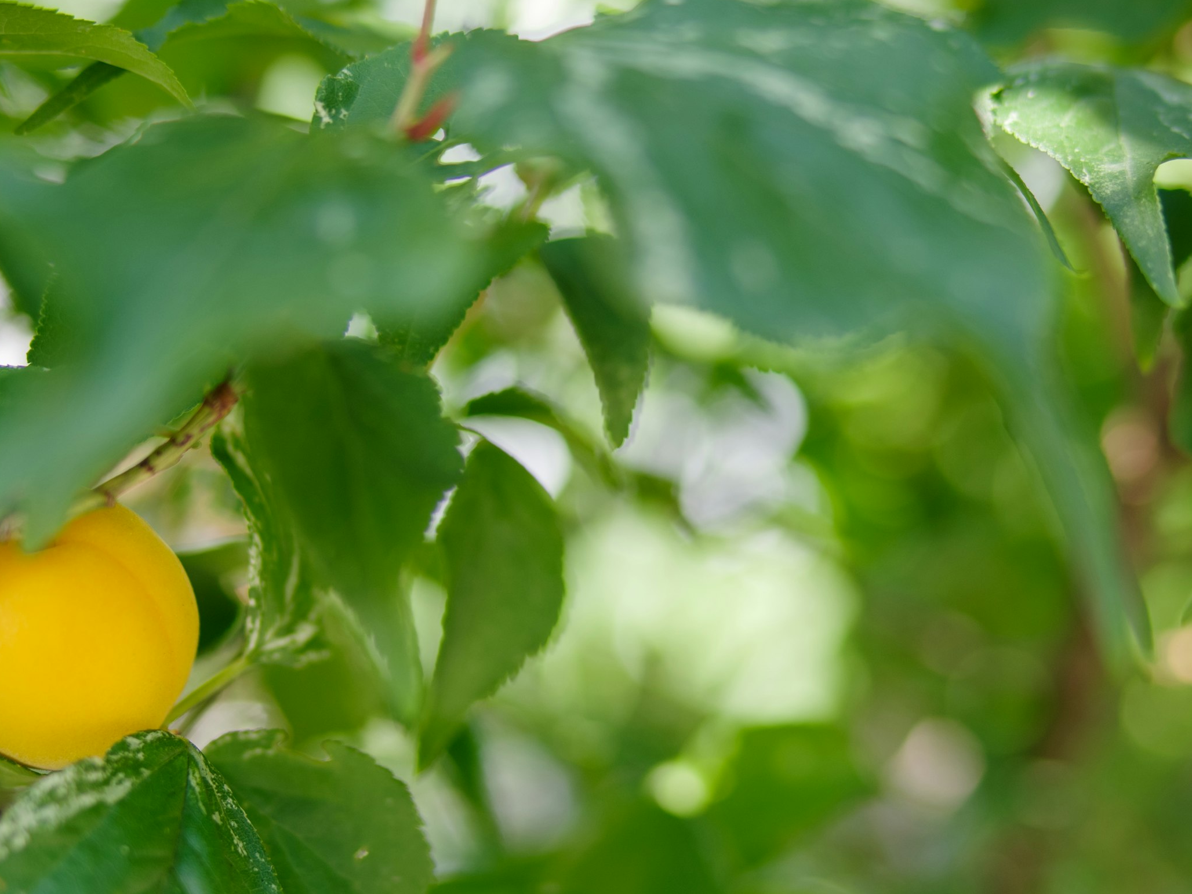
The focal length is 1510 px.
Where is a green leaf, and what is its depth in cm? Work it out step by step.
Position in the image: (800, 191)
Opposite edges: (466, 37), (1140, 611)
Span in pixels = √((1140 - 466)² + (611 - 37)²) = 885 px
Actual span ≈ 7.9 cm
Depth = focal length × actual span / span in pixels = 1510 × 7.9 / 885 = 13.5 cm
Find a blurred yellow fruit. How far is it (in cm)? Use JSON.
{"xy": [61, 638], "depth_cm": 18.7}
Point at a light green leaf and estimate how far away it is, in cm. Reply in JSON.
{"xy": [188, 286], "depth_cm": 12.3}
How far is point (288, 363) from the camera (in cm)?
17.1
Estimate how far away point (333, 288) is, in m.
0.127
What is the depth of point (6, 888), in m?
0.165
